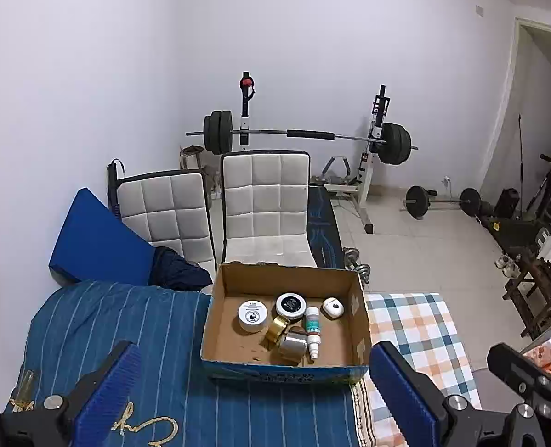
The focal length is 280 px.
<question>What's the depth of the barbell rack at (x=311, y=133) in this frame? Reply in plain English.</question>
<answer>Somewhere near 1933 millimetres.</answer>
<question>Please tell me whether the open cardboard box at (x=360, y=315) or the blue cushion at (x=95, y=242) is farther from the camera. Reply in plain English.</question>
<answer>I think the blue cushion.</answer>
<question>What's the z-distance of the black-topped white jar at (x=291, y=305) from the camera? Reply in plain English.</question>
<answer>I'd say 676 millimetres.</answer>
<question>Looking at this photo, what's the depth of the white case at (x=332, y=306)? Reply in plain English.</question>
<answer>It's 679 millimetres away.</answer>
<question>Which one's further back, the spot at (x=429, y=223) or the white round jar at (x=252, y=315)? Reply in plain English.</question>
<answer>The spot at (x=429, y=223) is the more distant one.</answer>
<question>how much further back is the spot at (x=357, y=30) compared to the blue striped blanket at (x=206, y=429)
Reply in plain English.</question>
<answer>by 1286 millimetres</answer>
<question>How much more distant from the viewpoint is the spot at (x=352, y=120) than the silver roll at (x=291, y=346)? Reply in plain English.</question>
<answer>1643 millimetres.</answer>
